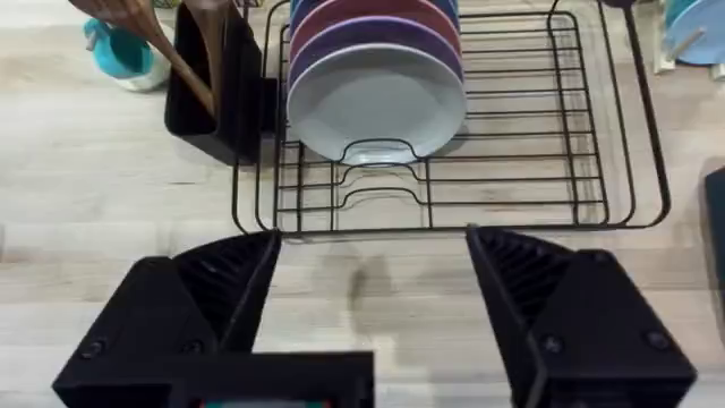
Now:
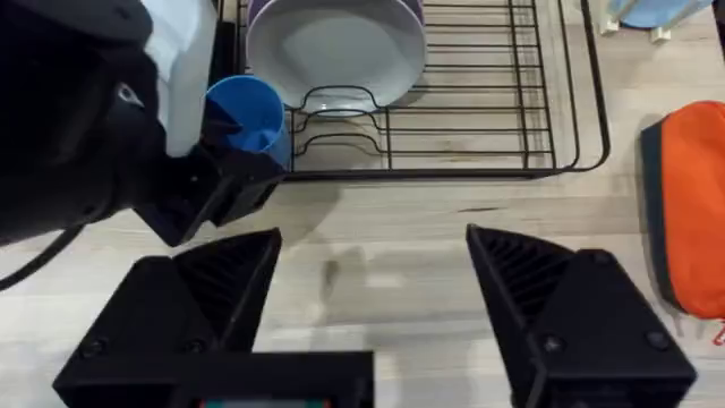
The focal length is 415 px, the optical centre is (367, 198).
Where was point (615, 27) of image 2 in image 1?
[671, 66]
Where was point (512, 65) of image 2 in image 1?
[558, 109]
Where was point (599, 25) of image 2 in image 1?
[653, 64]
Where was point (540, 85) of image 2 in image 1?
[589, 130]
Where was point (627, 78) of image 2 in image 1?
[686, 119]
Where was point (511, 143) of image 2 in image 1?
[559, 192]
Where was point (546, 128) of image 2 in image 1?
[597, 176]
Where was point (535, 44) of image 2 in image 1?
[582, 87]
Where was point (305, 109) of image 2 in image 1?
[344, 161]
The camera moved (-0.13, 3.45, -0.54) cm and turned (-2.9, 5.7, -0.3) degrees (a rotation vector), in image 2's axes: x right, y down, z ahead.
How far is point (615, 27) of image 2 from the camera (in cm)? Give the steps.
Same point in image 1: (671, 66)
Lens distortion: small
Corrected for the turn = (671, 66) rotated by (2.9, -5.7, 0.3) degrees = (617, 53)
Disparity in y = 53 - 27 = 26 px
Pixels from centre = 53 - 198 = -145 px
Depth = (focal length * move down - pixels from centre * move ahead) / disparity = (415 * 3.45 - (-145) * (-0.54)) / 26 = (1431.75 - 78.3) / 26 = 1353.45 / 26 = 52.1 cm
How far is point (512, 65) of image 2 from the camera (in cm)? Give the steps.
Same point in image 1: (558, 109)
Lens distortion: small
Corrected for the turn = (558, 109) rotated by (2.9, -5.7, 0.3) degrees = (512, 92)
Disparity in y = 92 - 65 = 27 px
Pixels from centre = 92 - 198 = -106 px
Depth = (focal length * move down - pixels from centre * move ahead) / disparity = (415 * 3.45 - (-106) * (-0.54)) / 27 = (1431.75 - 57.24) / 27 = 1374.51 / 27 = 50.9 cm
